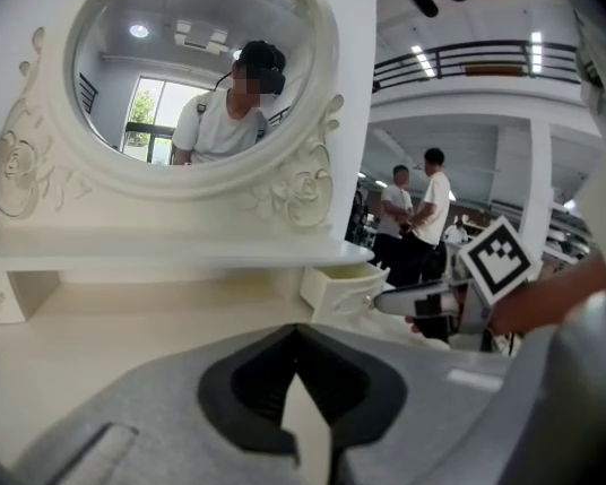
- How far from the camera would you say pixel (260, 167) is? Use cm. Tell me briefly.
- Somewhere near 26.1 cm.
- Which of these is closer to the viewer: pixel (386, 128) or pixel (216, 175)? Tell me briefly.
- That's pixel (216, 175).
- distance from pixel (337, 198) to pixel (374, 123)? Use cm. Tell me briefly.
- Straight line: 271.1 cm.
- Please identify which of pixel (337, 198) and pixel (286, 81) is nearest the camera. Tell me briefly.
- That would be pixel (286, 81).
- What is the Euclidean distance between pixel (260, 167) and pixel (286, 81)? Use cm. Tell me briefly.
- My estimate is 20.1 cm.
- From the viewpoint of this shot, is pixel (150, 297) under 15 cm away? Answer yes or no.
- no
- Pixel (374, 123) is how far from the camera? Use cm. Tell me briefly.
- Roughly 227.0 cm from the viewpoint.
